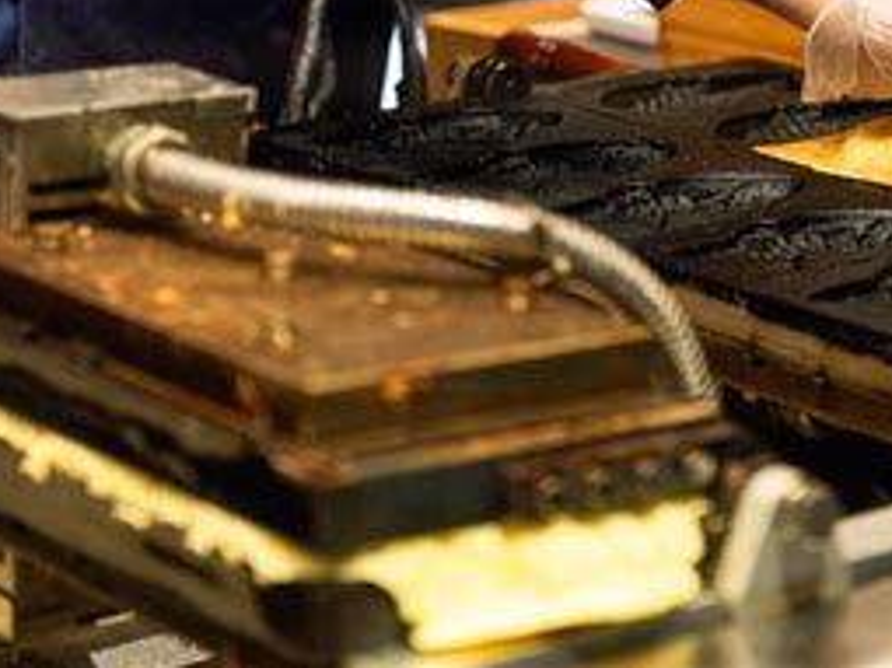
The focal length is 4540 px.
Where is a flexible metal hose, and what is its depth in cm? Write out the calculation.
Position in the image: (400, 225)
Edges: (106, 148), (680, 309)
Span in the image = √((680 - 106)² + (309 - 148)²) = 596 px
Real span ≈ 26.8 cm
Depth = focal length × real span / span in the image = 4540 × 26.8 / 596 = 204.1 cm
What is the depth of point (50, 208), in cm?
212.7
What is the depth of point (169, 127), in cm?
214.2
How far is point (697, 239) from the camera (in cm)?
238.6
